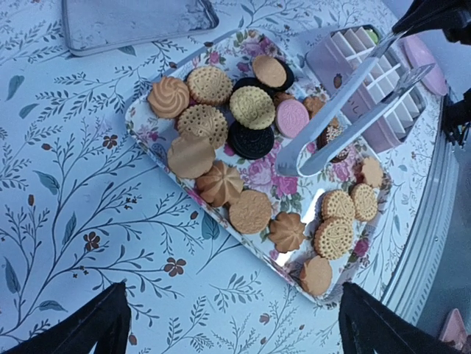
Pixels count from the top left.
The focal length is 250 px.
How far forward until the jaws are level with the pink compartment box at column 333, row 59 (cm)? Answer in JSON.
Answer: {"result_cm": 26}
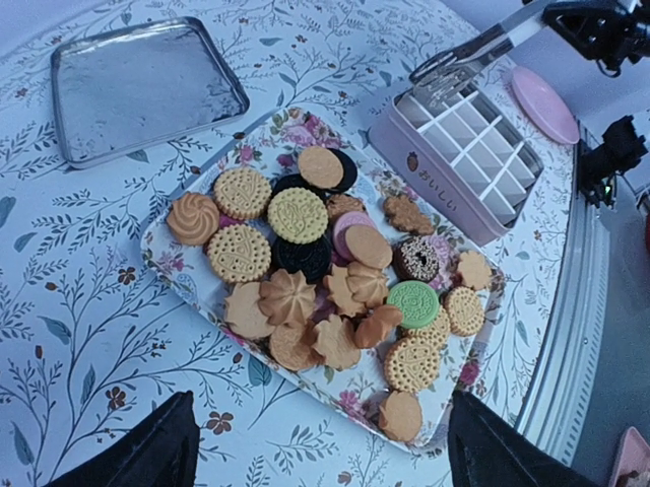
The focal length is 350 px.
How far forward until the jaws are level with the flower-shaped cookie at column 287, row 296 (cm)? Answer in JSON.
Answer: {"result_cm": 13}
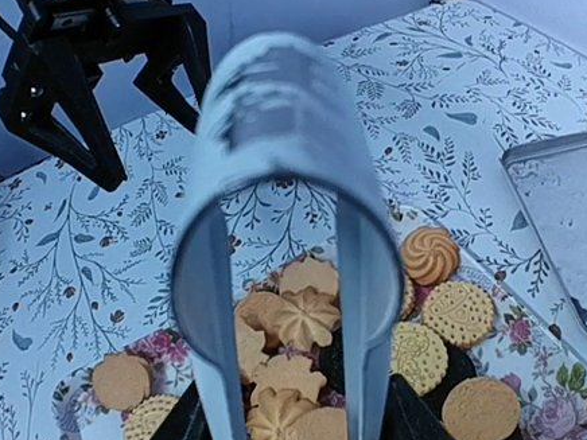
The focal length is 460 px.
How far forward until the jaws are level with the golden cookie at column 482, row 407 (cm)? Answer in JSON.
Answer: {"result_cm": 7}
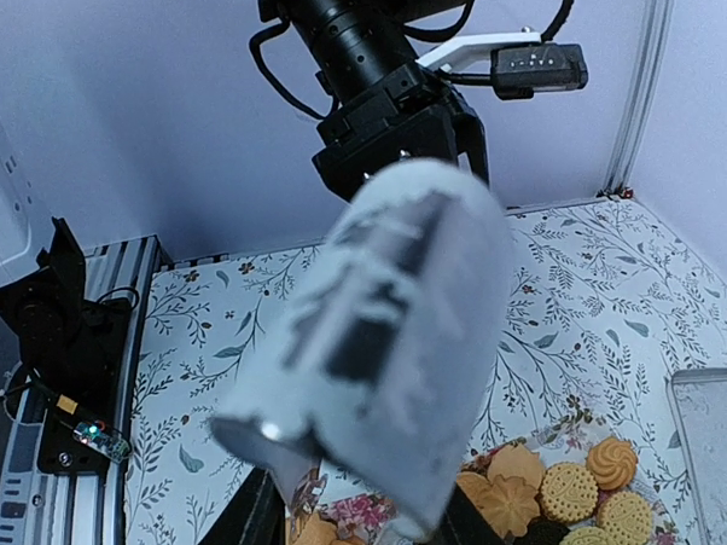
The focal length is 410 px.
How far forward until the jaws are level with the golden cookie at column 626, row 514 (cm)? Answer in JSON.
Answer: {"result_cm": 5}
